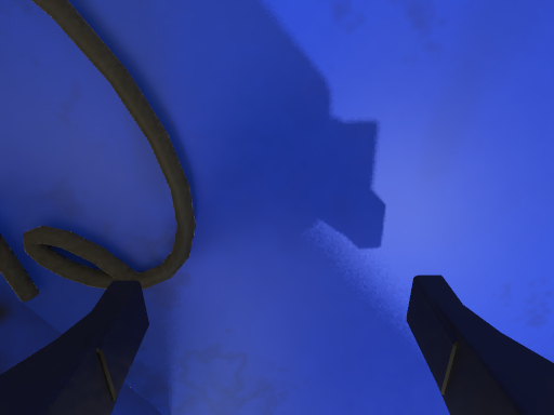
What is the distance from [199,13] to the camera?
0.09 meters

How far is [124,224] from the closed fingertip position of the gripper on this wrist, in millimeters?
55

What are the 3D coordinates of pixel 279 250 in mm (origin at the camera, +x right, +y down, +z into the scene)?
(1, 14, 120)

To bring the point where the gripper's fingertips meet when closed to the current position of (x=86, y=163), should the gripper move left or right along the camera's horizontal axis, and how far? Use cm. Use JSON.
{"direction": "left", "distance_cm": 5.7}

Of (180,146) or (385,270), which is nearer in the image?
(180,146)

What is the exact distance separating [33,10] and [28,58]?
0.47 inches

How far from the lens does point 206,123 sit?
0.10 meters

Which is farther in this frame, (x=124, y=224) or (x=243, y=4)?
(x=124, y=224)

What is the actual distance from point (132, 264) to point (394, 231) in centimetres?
8.9

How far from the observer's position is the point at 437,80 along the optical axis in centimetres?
9.9

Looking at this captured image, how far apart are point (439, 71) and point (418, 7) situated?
18 millimetres

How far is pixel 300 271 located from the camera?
0.12 metres

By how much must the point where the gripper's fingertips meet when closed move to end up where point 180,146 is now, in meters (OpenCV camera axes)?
(-0.029, -0.044, 0.004)

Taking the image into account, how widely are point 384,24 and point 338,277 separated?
3.15 inches

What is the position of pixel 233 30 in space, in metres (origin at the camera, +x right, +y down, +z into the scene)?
(-0.011, -0.046, 0.092)

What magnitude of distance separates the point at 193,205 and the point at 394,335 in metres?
0.09

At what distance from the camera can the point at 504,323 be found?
0.451ft

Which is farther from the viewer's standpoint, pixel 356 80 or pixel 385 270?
pixel 385 270

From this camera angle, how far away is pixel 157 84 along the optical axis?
0.319 ft

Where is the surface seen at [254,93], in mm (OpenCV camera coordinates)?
(-6, -32, 99)

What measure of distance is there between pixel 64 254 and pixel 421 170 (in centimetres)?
11.9

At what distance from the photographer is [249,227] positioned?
0.12 m

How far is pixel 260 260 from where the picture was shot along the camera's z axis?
122 mm

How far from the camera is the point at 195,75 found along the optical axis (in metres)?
0.10
